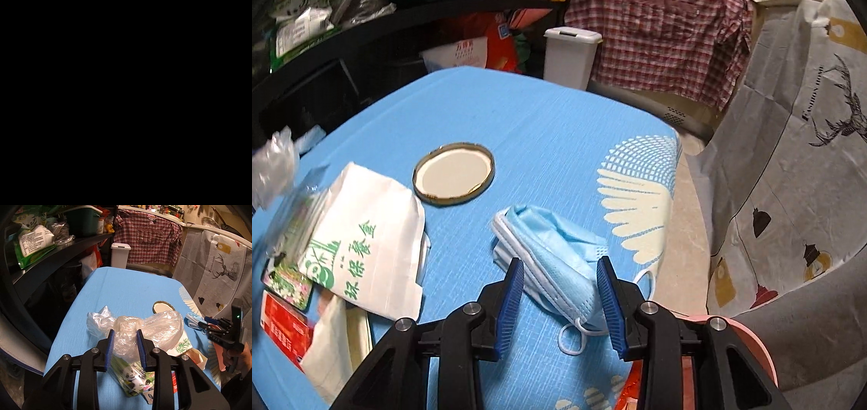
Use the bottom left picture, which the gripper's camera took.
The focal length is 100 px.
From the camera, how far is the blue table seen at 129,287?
35.1 cm
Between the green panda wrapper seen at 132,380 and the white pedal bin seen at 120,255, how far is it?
96.9 cm
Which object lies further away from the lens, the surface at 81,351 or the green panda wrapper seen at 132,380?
the surface at 81,351
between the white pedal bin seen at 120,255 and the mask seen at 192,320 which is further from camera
the white pedal bin
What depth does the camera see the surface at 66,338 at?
17.8 cm
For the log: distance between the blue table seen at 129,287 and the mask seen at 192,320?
25.1 cm
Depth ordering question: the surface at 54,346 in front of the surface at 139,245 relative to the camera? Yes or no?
yes
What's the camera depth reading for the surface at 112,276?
38.6 cm
